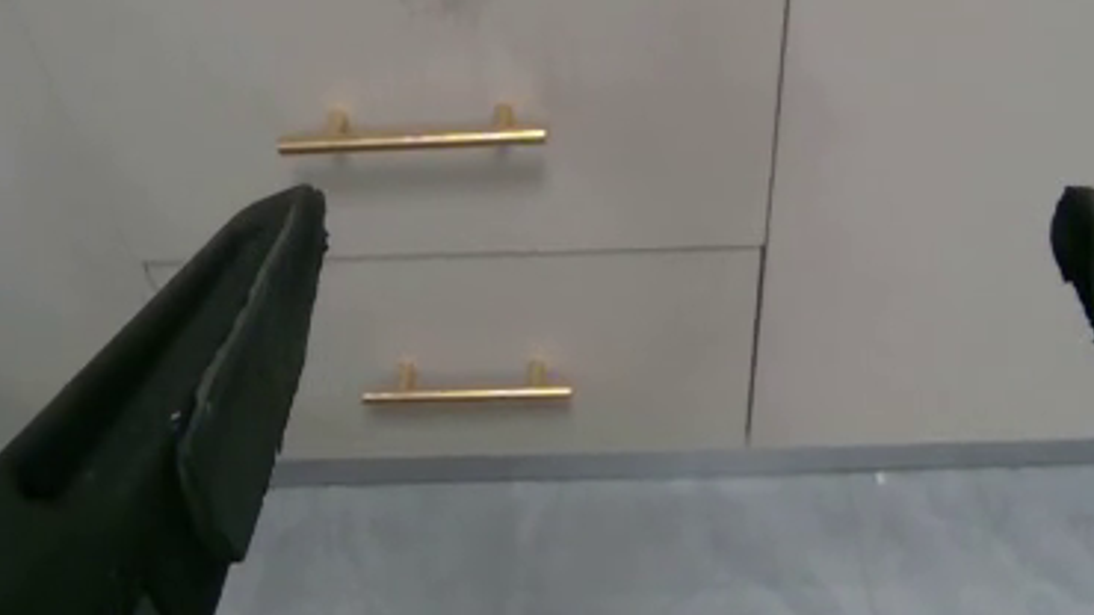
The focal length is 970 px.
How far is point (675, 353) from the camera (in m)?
0.710
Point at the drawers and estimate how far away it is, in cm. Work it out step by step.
Pixel: (394, 31)
Opposite edges: (62, 94), (772, 82)
Span in pixels = √((772 - 62)² + (94 - 82)²) = 710 px
Actual span ≈ 40.8 cm
Depth = focal length × actual span / span in pixels = 970 × 40.8 / 710 = 55.7 cm
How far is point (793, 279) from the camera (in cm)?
66.1
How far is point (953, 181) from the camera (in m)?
0.604
